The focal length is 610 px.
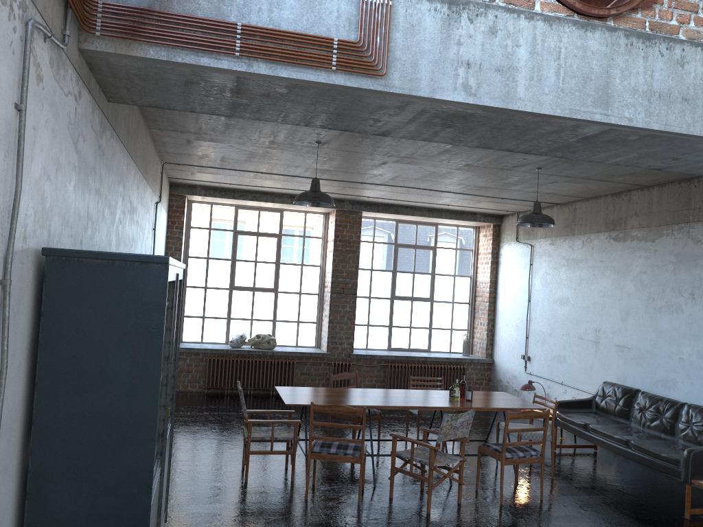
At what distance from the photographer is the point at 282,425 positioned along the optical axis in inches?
365

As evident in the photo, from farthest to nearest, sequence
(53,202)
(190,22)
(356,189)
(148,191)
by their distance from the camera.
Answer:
1. (356,189)
2. (148,191)
3. (190,22)
4. (53,202)

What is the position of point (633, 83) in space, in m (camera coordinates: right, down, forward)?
(1.94, -1.24, 4.19)

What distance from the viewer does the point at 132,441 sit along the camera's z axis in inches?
114

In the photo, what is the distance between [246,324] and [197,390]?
1.70 metres

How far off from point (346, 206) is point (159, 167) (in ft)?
13.9

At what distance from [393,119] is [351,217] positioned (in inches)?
311

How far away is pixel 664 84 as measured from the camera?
4.25m

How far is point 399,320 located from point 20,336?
35.9ft

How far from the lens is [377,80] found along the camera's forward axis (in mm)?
3761

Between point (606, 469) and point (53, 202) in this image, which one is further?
point (606, 469)

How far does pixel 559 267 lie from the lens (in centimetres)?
1074

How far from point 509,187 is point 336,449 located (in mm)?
5264

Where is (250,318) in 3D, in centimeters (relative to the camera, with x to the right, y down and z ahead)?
(-209, 113, 1257)

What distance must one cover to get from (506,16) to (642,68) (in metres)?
1.05

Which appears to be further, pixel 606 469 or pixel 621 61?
pixel 606 469

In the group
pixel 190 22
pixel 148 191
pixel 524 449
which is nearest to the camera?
pixel 190 22

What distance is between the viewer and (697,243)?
7.75 meters

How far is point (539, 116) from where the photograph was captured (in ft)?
13.5

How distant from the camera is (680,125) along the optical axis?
4.27m

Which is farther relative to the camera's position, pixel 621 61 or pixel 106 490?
pixel 621 61

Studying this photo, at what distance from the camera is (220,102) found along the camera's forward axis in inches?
167

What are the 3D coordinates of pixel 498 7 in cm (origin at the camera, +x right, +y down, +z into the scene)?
(95, -166, 396)
